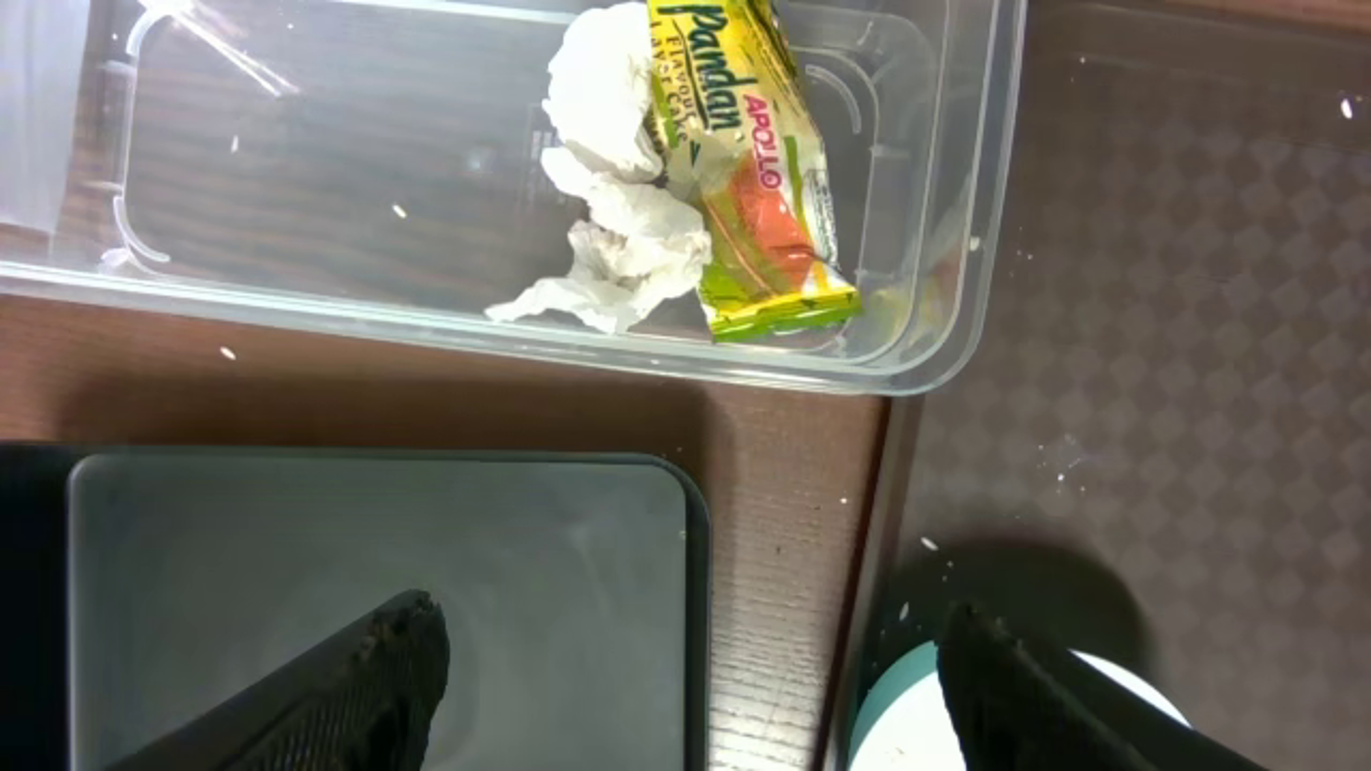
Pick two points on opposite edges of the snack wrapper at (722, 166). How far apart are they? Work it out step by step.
Actual size ~ 5.4 cm
Endpoints: (666, 183), (820, 139)
Size in pixels = sqrt((820 - 666)**2 + (183 - 139)**2) = 160 px
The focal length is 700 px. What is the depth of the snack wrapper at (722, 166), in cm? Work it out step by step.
Depth = focal length * actual size / size in pixels = 700 * 5.4 / 160 = 23.6 cm
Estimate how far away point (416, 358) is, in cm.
27.2
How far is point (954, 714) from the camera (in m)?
0.094
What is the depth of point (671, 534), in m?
0.267
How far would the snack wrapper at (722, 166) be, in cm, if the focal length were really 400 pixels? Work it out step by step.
Depth = focal length * actual size / size in pixels = 400 * 5.4 / 160 = 13.5 cm
